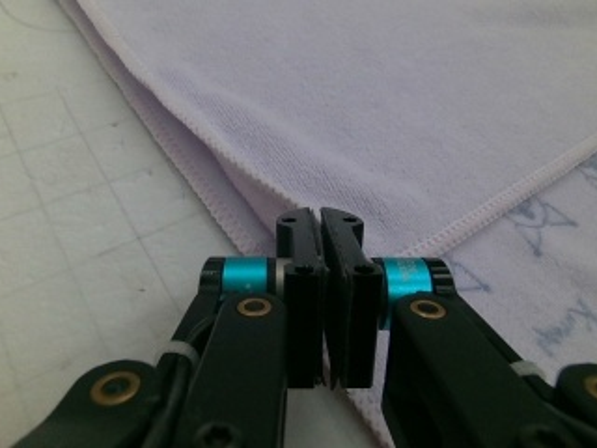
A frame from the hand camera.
the depth at the surface at [551, 282]? Answer in cm. Roughly is fine. Spell it out.
=> fourteen centimetres
Depth reading at the towel near [403, 103]? Answer in cm. Roughly is fine. Spell it out.
=> eighteen centimetres
Distance of the surface at [545, 288] from the lens? Answer in cm. Roughly is fine. Spell it out.
=> fourteen centimetres
Of the surface at [458, 32] and the surface at [200, 294], which is a longer way from the camera?
=> the surface at [458, 32]
Please tell me the depth of the surface at [170, 215] as seen from the camera. Answer in cm. Roughly is fine. Spell it out.
=> twelve centimetres
What is the depth value of the surface at [280, 279]? Answer in cm. Roughly is fine. Spell it out.
=> eight centimetres
Depth to the surface at [596, 27], please. Answer in cm. Roughly is fine. Spell it out.
=> twenty-seven centimetres
Estimate how far the towel near [403, 103] lies from the surface at [200, 294] in the physical scene. Answer in cm. Roughly is fine. Spell it out.
=> fourteen centimetres
